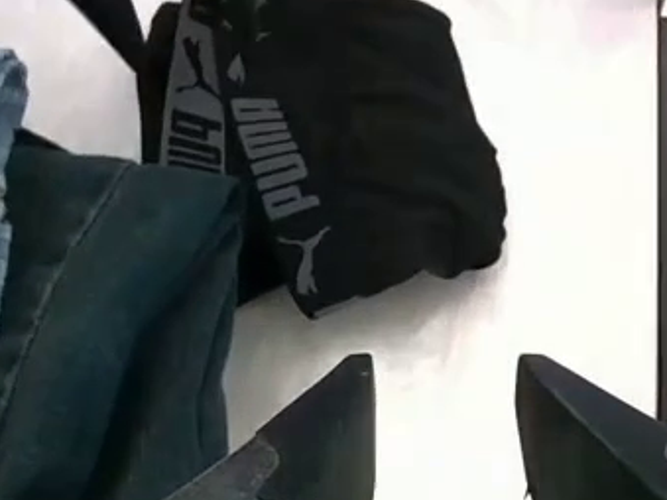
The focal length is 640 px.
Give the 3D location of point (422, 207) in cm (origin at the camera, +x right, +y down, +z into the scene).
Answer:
(4.4, -2.0, 30.9)

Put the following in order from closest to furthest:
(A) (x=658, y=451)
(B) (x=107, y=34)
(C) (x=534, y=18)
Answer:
(A) (x=658, y=451)
(B) (x=107, y=34)
(C) (x=534, y=18)

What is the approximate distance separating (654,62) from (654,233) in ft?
0.423

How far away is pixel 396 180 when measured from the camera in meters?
0.313

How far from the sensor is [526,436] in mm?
96

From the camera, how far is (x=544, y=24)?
0.426 metres

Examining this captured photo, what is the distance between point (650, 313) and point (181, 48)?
27.4cm

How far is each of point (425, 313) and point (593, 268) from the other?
3.90 inches

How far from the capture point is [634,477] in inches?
2.44

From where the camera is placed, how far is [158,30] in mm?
306

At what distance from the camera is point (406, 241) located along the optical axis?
0.300 m

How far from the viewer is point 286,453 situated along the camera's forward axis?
6.9 centimetres

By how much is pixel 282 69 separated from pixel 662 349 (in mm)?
243

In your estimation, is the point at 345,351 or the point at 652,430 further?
the point at 345,351

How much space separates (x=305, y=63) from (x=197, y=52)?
54 mm

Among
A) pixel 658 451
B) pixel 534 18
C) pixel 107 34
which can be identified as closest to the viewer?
pixel 658 451

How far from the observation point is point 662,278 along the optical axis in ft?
1.108

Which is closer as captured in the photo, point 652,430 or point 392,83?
point 652,430

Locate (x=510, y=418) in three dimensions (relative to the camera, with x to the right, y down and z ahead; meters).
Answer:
(0.088, 0.083, 0.306)

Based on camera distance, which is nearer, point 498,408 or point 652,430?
point 652,430

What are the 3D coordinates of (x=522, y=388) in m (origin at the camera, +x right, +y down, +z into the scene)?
(0.030, 0.022, 0.099)

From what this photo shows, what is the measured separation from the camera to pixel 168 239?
0.731 ft

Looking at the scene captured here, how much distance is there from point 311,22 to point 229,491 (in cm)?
30.4
